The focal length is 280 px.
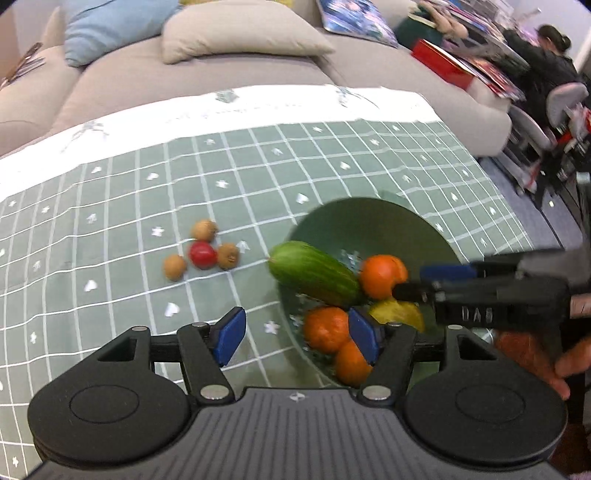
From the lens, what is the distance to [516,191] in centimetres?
126.8

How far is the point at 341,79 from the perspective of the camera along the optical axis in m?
0.634

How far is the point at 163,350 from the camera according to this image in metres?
0.083

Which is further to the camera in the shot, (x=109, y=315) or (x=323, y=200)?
(x=323, y=200)

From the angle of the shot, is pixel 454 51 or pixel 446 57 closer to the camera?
pixel 446 57

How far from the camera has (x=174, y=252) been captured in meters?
0.292

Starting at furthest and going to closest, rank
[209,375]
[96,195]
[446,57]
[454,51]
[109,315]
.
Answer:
[454,51]
[446,57]
[96,195]
[109,315]
[209,375]

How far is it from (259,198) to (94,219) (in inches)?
8.98

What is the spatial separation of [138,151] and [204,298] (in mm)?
273

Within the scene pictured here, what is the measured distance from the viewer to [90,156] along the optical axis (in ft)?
1.132

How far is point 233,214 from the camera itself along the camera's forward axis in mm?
332

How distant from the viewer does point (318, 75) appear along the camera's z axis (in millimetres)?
615

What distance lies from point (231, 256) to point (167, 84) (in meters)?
0.472

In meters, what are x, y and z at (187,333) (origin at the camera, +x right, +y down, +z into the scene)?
(-0.040, 0.032, 0.092)

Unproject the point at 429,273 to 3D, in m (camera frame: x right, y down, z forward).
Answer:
(0.120, 0.025, 0.227)

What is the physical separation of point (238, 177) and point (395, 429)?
0.362 metres

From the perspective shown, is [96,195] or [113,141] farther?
[113,141]

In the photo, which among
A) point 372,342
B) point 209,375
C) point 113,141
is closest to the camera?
point 209,375

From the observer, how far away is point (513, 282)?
0.129 metres

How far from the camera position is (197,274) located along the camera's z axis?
284 mm

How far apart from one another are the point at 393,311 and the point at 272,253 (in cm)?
13.3

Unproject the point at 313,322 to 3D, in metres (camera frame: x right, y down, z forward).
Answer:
(0.015, 0.070, 0.248)

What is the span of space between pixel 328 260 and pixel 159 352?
5.86 inches
